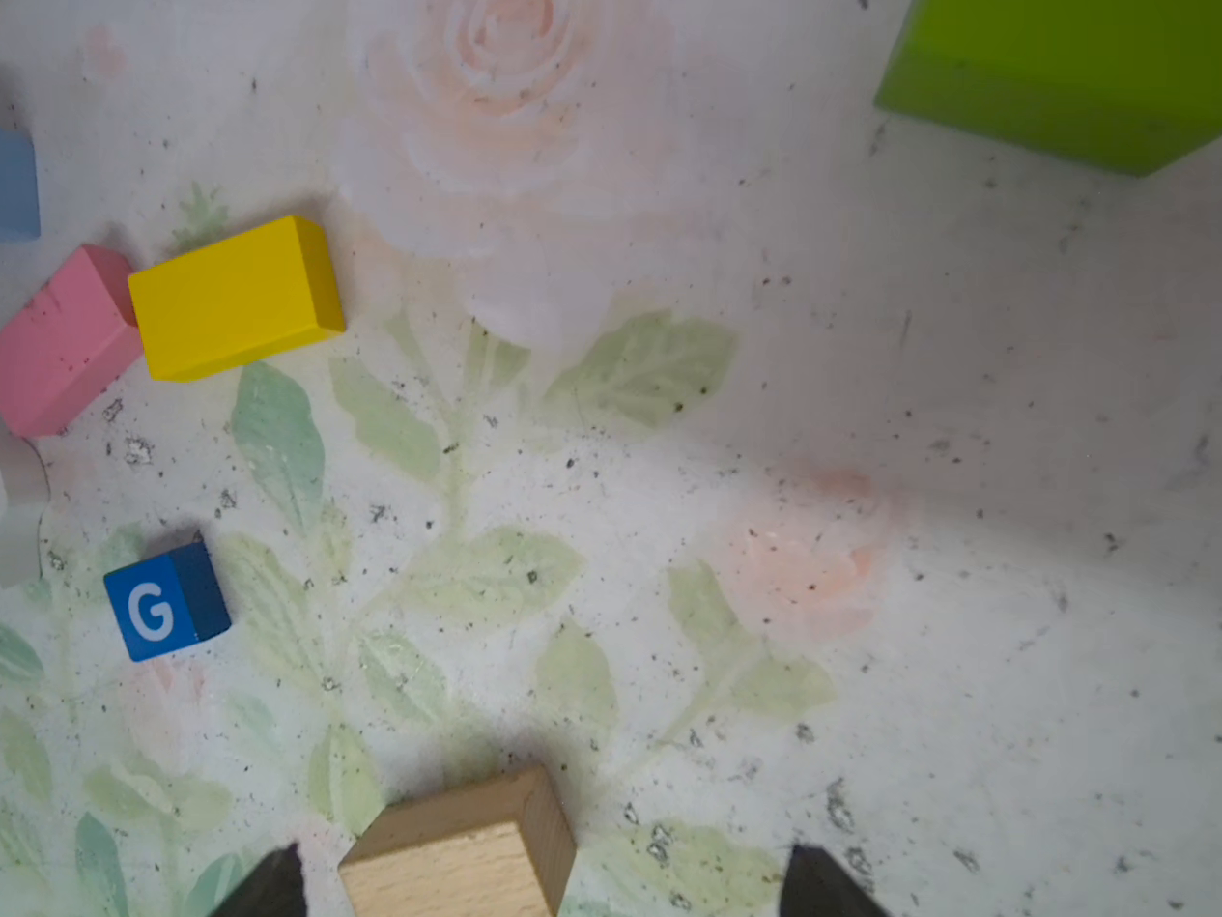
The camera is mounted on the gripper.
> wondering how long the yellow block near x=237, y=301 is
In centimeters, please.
6.3 centimeters, roughly.
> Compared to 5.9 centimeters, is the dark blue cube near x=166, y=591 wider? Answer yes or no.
No.
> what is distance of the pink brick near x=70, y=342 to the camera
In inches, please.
Around 8.1 inches.
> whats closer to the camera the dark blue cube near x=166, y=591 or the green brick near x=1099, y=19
Closer: the green brick
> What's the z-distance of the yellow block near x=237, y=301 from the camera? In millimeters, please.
About 189 millimeters from the camera.
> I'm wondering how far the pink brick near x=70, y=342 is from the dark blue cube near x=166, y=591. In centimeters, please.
It's about 8.0 centimeters.
